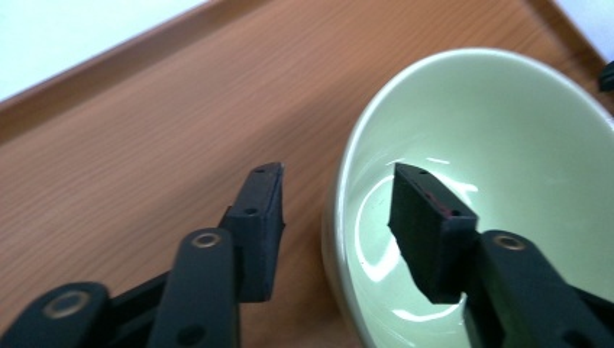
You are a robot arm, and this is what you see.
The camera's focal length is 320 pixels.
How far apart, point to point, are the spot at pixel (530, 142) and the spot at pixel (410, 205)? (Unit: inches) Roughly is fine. 3 inches
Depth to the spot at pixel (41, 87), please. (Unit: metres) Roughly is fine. 0.12 metres
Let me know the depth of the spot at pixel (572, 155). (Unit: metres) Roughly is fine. 0.12 metres
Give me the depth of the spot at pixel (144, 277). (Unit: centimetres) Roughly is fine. 12 centimetres
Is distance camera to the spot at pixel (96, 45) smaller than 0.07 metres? No
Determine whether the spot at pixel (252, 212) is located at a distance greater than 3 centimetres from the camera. Yes
